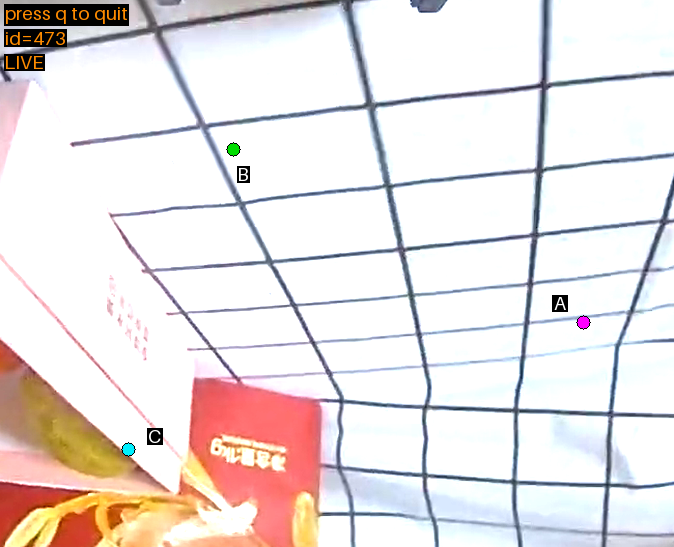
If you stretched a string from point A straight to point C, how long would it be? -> 8.0 inches
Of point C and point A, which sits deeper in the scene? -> point A
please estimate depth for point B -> 8.8 inches
